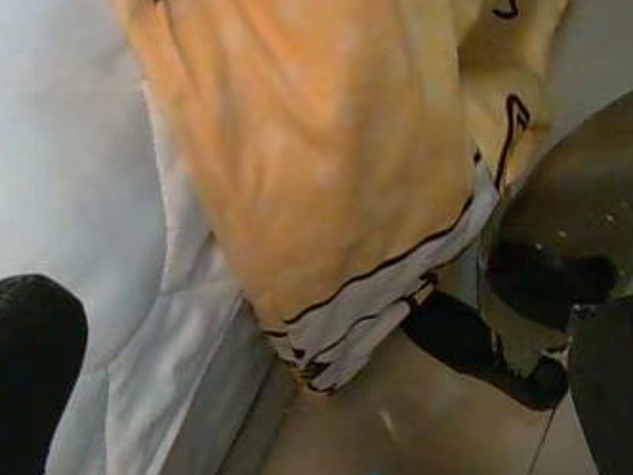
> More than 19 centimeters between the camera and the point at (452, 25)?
Yes.
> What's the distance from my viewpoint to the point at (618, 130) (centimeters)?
41.4 centimeters.
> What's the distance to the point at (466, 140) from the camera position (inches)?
14.9 inches.
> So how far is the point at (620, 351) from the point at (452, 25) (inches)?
11.5 inches.
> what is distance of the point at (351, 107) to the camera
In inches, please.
12.5 inches.
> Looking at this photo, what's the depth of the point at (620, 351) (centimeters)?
9.1 centimeters.
